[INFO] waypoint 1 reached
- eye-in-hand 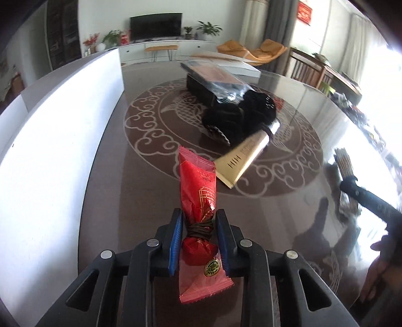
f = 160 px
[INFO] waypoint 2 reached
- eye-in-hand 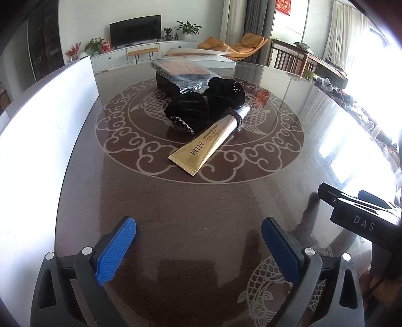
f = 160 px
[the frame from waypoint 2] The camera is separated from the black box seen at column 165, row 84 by 23.9 centimeters.
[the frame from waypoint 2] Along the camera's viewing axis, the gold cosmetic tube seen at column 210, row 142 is 16.3 centimeters out.
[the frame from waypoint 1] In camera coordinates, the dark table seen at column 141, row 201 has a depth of 13.6 centimeters.
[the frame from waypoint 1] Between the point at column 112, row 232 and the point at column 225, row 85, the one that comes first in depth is the point at column 112, row 232.
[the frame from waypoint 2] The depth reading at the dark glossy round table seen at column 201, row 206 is 13.2 centimeters.
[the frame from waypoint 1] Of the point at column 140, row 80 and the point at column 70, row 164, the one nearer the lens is the point at column 70, row 164.
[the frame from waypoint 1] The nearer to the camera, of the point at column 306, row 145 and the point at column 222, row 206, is the point at column 222, row 206.
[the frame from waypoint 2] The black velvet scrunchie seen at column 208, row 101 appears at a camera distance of 18.3 centimeters.
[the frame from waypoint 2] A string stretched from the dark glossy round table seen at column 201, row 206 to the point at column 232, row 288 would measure 7.4 centimeters.
